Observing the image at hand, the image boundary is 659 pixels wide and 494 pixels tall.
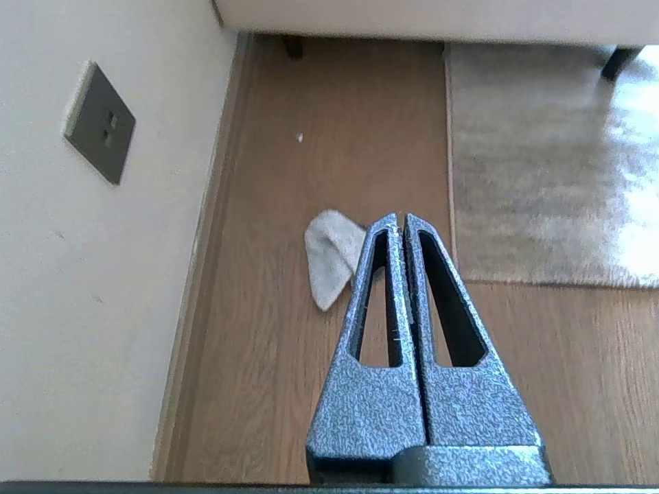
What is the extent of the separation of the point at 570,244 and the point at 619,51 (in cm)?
41.6

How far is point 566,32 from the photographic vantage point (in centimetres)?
71.6

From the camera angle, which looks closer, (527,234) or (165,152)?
(165,152)

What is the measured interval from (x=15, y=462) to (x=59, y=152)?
25.0cm

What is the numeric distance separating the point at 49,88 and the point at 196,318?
39.4cm

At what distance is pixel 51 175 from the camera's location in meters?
0.39

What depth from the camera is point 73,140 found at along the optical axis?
15.99 inches

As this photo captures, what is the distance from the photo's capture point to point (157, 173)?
1.879ft

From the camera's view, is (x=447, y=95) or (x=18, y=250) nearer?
(x=18, y=250)

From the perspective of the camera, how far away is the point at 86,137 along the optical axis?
1.389ft

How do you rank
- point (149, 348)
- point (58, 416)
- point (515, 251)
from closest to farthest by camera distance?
point (58, 416)
point (149, 348)
point (515, 251)

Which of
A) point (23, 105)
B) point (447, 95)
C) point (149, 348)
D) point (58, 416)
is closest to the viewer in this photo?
point (23, 105)

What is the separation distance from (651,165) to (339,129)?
589 mm

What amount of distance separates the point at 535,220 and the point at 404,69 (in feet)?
1.34

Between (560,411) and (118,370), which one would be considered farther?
(560,411)

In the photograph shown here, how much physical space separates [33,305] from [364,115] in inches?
26.09

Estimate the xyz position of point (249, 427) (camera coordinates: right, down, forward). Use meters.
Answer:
(-0.118, 0.268, 0.670)

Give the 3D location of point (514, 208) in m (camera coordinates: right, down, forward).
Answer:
(0.327, -0.067, 0.774)

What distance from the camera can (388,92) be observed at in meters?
0.90

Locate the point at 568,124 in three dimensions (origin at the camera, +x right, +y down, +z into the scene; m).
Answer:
(0.461, -0.237, 0.837)

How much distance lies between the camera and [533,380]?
2.200ft

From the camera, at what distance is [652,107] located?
843 mm

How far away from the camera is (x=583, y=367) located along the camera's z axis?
0.67 meters
